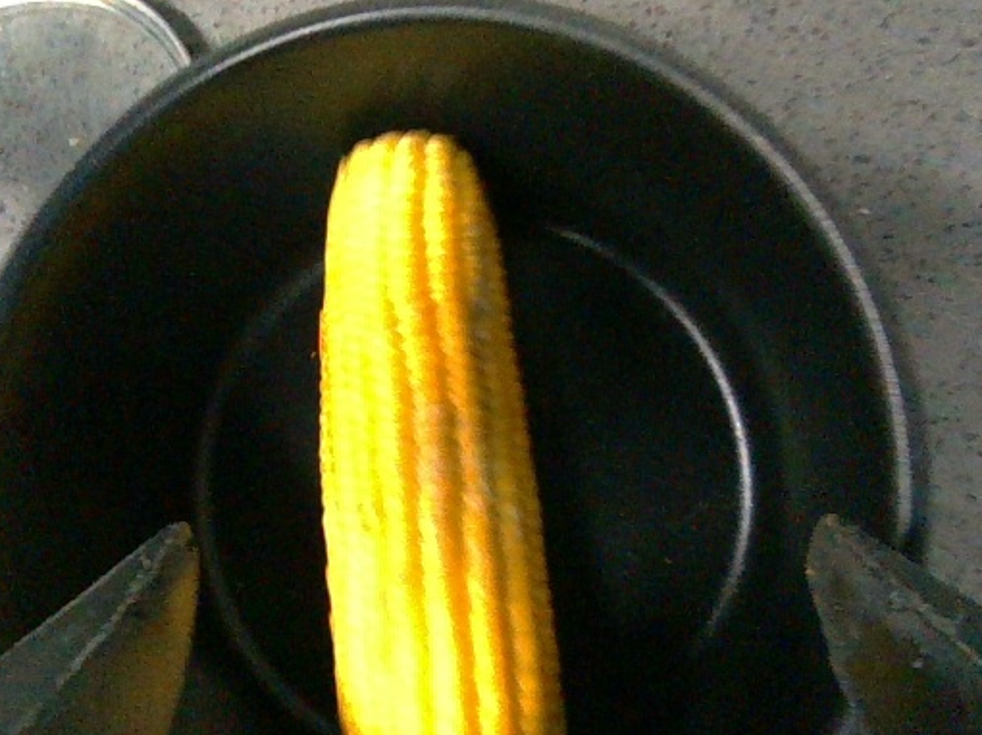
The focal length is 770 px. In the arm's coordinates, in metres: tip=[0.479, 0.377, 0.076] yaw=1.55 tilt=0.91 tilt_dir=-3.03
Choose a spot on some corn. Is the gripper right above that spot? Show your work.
Corn: at (451, 716)
Going straight down, the gripper lands at: (522, 585)
Gap right in the image ≈ -0.014 m
Gap up in the image ≈ -0.024 m
Image right, in the arm's axes = (cos(yaw), sin(yaw)) = (cos(1.55), sin(1.55)) = (0.021, 1.000)
Image up, in the arm's axes = (-sin(yaw), cos(yaw)) = (-1.000, 0.021)
Move = gap right × image right + gap up × image up = -0.014 × (0.021, 1.000) + (-0.024) × (-1.000, 0.021) = (0.024, -0.015) m
New position = tip + move = (0.479, 0.377) + (0.024, -0.015) = (0.503, 0.362) m
Length of the move = √(0.024² + (-0.015)²) = 0.028 m
Lined up (within 0.02 m)? 0.028 ≥ 0.02, so no
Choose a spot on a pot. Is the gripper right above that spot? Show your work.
Pot: at (713, 380)
Going straight down, the gripper lands at: (522, 585)
Gap right in the image ≈ 0.046 m
Gap up in the image ≈ 0.052 m
Image right, in the arm's axes = (cos(yaw), sin(yaw)) = (cos(1.55), sin(1.55)) = (0.021, 1.000)
Image up, in the arm's axes = (-sin(yaw), cos(yaw)) = (-1.000, 0.021)
Move = gap right × image right + gap up × image up = 0.046 × (0.021, 1.000) + 0.052 × (-1.000, 0.021) = (-0.051, 0.047) m
New position = tip + move = (0.479, 0.377) + (-0.051, 0.047) = (0.428, 0.424) m
Length of the move = √((-0.051)² + 0.047²) = 0.069 m
Lined up (within 0.02 m)? 0.069 ≥ 0.02, so no
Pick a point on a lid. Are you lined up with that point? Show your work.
Lid: at (54, 52)
Going straight down, the gripper lands at: (522, 585)
Gap right in the image ≈ -0.159 m
Gap up in the image ≈ 0.182 m
Image right, in the arm's axes = (cos(yaw), sin(yaw)) = (cos(1.55), sin(1.55)) = (0.021, 1.000)
Image up, in the arm's axes = (-sin(yaw), cos(yaw)) = (-1.000, 0.021)
Move = gap right × image right + gap up × image up = -0.159 × (0.021, 1.000) + 0.182 × (-1.000, 0.021) = (-0.185, -0.155) m
New position = tip + move = (0.479, 0.377) + (-0.185, -0.155) = (0.294, 0.222) m
Length of the move = √((-0.185)² + (-0.155)²) = 0.241 m
Lined up (within 0.02 m)? 0.241 ≥ 0.02, so no
